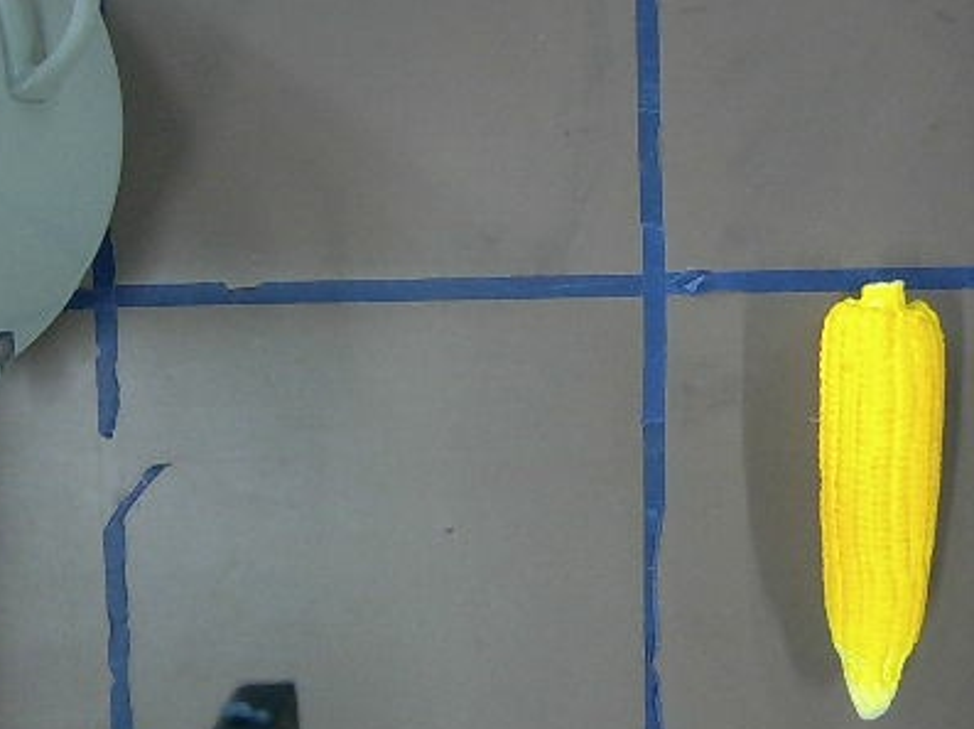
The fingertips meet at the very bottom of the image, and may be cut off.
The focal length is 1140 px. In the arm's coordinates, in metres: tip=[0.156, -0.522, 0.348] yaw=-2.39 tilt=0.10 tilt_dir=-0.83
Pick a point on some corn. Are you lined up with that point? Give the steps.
Corn: pixel (879, 489)
Where the gripper would land: (589, 421)
Gap right in the image ≈ 0.118 m
Gap up in the image ≈ -0.025 m
Image right, in the arm's axes = (cos(yaw), sin(yaw)) = (cos(-2.39), sin(-2.39)) = (-0.731, -0.683)
Image up, in the arm's axes = (-sin(yaw), cos(yaw)) = (0.683, -0.731)
Move = gap right · image right + gap up · image up = 0.118 · (-0.731, -0.683) + (-0.025) · (0.683, -0.731) = (-0.103, -0.062) m
Goal = tip + move = (0.156, -0.522) + (-0.103, -0.062) = (0.053, -0.584) m
Length of the move = √((-0.103)² + (-0.062)²) = 0.120 m
Lined up (within 0.02 m)? 0.120 ≥ 0.02, so no
